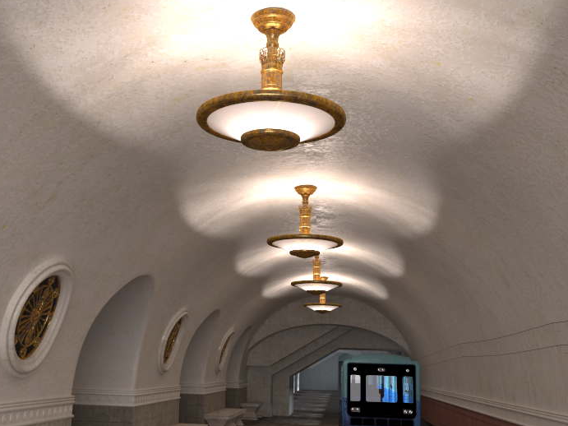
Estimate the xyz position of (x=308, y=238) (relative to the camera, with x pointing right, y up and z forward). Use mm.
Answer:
(307, -327, 9208)

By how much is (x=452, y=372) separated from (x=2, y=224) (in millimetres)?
11854

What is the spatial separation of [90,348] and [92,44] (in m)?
7.50

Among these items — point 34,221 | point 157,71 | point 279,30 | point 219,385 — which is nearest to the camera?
point 279,30

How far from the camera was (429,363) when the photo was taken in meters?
19.3

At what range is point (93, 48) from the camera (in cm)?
489

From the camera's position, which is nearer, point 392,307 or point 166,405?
point 166,405

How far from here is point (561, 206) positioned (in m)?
6.05

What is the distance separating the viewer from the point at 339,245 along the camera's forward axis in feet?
31.7

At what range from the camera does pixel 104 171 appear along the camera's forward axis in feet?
22.0

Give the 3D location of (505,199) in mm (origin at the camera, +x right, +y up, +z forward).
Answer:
(2067, 126, 6976)

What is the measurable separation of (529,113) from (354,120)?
2.07 meters

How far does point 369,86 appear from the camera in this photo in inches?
242

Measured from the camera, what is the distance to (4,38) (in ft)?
14.0

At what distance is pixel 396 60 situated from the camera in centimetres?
550

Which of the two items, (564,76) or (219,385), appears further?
(219,385)

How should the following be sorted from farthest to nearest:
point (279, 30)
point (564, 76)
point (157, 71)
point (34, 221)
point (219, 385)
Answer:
point (219, 385)
point (34, 221)
point (157, 71)
point (279, 30)
point (564, 76)

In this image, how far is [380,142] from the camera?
7470mm

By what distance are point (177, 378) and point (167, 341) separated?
1610mm

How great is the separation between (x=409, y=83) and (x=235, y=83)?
1436 mm

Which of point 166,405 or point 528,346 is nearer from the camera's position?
point 528,346

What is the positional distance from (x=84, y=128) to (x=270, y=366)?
66.4 feet

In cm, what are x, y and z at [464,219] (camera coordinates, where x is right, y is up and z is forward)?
(206, -8, 850)
